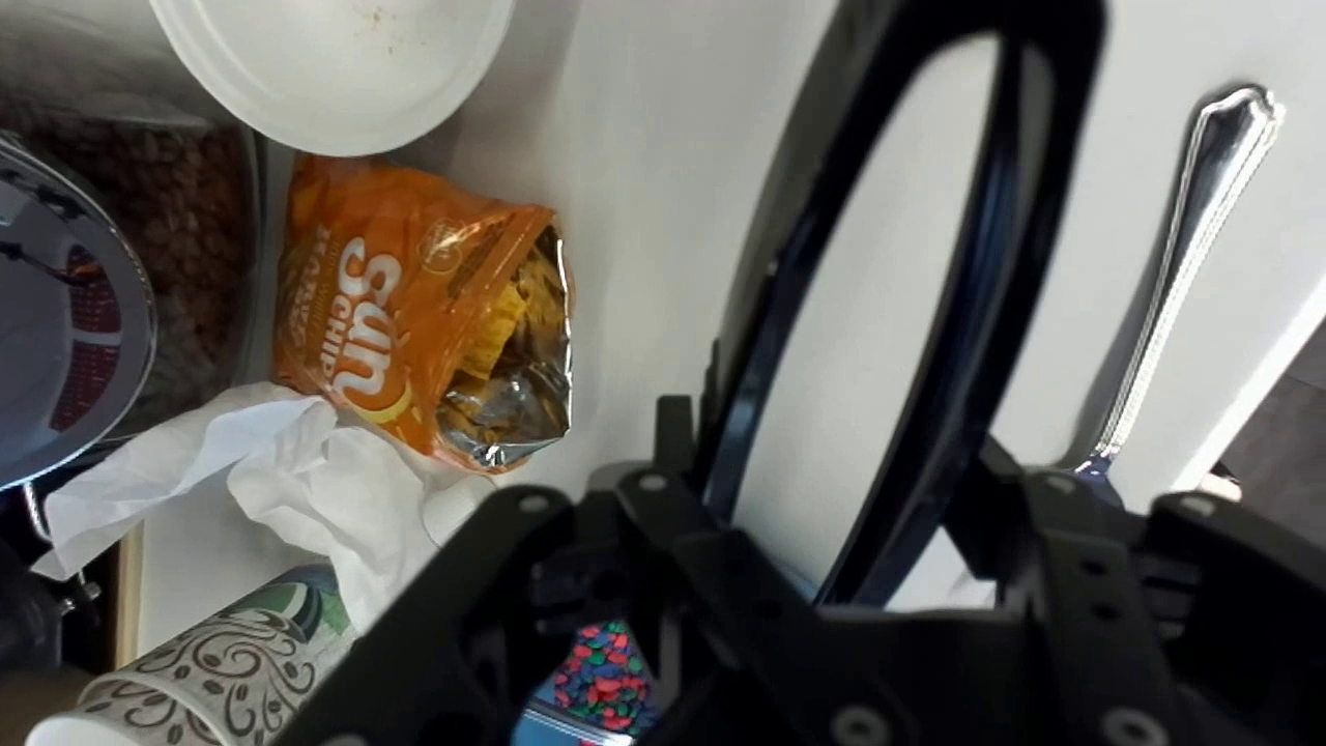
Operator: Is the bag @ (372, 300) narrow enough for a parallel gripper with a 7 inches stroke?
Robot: Yes
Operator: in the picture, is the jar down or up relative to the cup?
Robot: up
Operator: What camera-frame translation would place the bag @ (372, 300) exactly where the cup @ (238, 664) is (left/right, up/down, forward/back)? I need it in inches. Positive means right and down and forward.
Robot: [-3.4, 6.1, 2.7]
